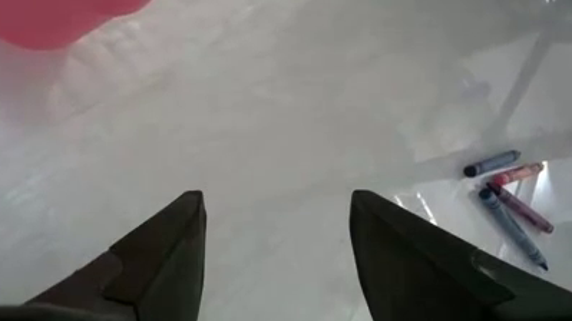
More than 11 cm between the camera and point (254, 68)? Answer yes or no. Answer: Yes
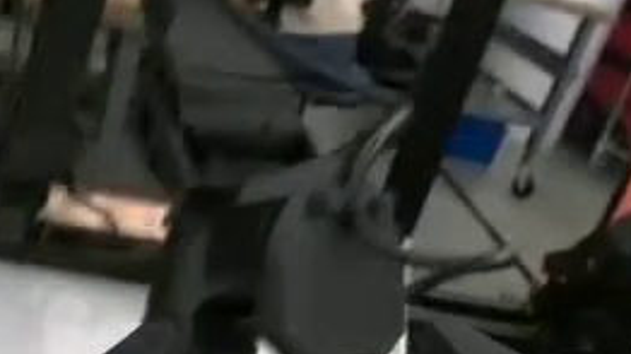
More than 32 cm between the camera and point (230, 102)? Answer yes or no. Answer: Yes
